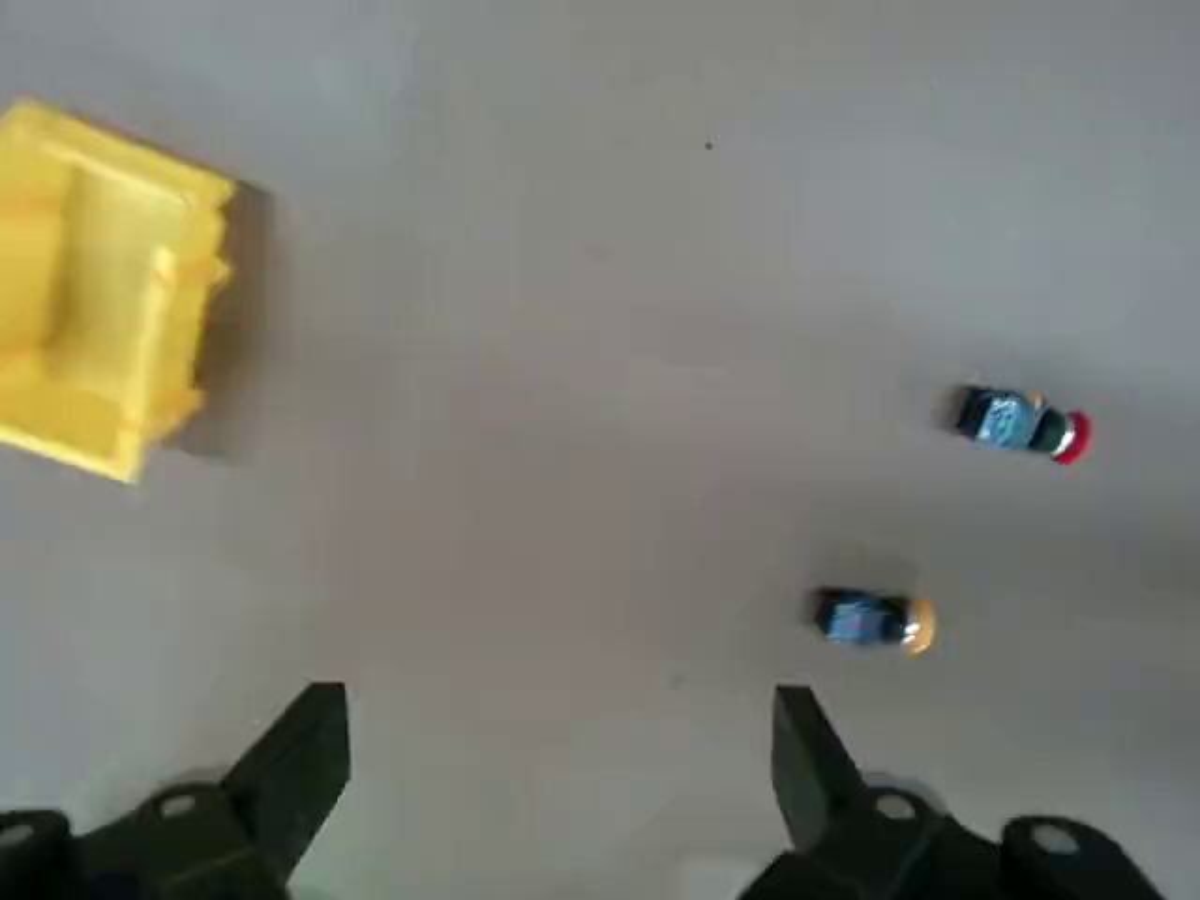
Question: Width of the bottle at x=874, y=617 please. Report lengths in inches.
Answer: About 1.5 inches.

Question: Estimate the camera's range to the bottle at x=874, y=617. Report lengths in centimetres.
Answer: About 54.0 centimetres.

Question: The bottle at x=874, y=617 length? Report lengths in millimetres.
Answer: About 99 millimetres.

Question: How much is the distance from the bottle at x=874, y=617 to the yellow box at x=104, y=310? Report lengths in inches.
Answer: About 22.2 inches.

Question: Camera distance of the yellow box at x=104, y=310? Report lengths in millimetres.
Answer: About 455 millimetres.

